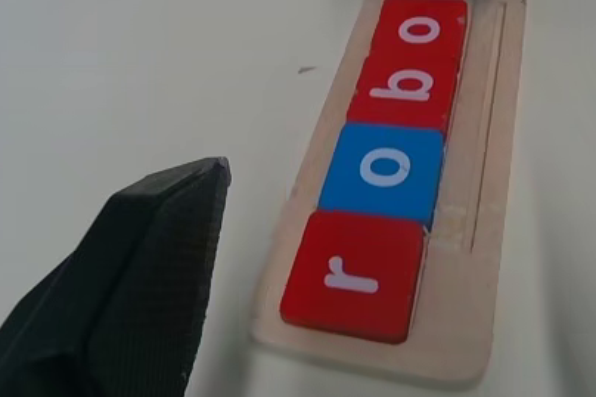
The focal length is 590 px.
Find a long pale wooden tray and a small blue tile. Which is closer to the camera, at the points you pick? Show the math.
Long pale wooden tray: at (447, 349), depth ≈ 13.5 cm
Small blue tile: at (385, 166), depth ≈ 15.9 cm
Depths: 13.5 < 15.9
Answer: long pale wooden tray
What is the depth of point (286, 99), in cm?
19.5
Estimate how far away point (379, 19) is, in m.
0.20
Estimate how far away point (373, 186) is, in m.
0.15
